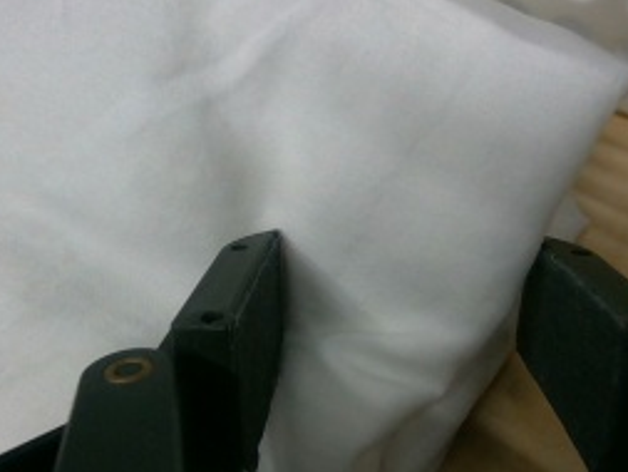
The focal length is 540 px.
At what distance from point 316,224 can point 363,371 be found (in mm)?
28

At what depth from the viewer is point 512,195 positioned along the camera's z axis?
0.09 meters

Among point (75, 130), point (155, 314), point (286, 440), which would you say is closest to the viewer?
point (286, 440)

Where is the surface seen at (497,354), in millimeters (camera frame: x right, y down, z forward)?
(33, 21, 95)

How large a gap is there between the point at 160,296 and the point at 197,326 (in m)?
0.05

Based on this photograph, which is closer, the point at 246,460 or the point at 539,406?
the point at 246,460

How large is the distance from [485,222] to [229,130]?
5.8 centimetres

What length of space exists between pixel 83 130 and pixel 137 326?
0.06 m

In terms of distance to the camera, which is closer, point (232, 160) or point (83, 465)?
point (83, 465)

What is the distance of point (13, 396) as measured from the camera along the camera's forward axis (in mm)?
121

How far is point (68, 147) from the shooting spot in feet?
0.47

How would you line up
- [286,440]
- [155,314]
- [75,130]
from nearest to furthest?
[286,440] → [155,314] → [75,130]

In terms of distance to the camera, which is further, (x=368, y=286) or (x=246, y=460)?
(x=368, y=286)

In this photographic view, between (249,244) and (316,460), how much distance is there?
0.126 feet

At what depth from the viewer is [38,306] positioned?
0.427 feet

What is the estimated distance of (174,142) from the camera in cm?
12.5

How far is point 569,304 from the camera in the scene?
0.08 metres

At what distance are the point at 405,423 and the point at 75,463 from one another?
0.174 ft

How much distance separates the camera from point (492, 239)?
9.0cm

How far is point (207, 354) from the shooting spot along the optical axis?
0.236 feet

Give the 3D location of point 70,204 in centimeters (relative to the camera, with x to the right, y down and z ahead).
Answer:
(-5.9, -0.7, 13.5)

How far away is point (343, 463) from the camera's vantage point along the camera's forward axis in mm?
86

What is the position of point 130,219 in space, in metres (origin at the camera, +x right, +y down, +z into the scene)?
(-0.041, -0.004, 0.125)
